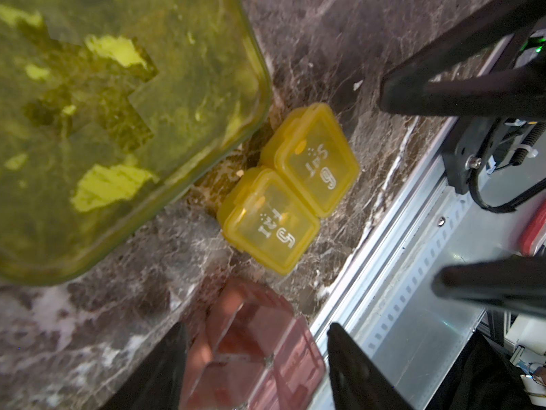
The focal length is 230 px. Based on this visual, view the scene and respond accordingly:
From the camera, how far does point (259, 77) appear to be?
0.299 ft

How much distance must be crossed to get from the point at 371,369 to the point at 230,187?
7.8 centimetres

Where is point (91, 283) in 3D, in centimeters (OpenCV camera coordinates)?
(-6.7, 2.7, 8.0)

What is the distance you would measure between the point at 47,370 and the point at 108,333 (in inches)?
0.84

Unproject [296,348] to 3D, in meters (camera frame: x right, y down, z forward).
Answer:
(0.011, 0.067, 0.115)

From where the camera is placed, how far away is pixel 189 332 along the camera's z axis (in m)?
0.111

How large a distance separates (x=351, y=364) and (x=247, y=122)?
0.089m

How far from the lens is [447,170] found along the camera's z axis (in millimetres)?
213

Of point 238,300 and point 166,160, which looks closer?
point 166,160

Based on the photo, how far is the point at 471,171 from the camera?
219 mm

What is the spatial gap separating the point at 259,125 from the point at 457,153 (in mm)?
181

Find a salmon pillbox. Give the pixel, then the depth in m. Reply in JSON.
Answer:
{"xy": [252, 355], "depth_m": 0.112}

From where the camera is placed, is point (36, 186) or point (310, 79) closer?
point (36, 186)

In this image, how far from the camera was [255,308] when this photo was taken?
11.3 centimetres

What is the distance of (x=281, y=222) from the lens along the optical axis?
0.295 feet

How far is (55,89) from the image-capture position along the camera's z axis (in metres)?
0.059

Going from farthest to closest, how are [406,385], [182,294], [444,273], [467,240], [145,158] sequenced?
[406,385], [467,240], [182,294], [145,158], [444,273]

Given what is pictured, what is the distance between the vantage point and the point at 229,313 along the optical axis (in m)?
0.101

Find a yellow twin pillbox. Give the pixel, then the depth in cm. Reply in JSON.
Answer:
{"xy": [287, 188], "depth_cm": 8.7}
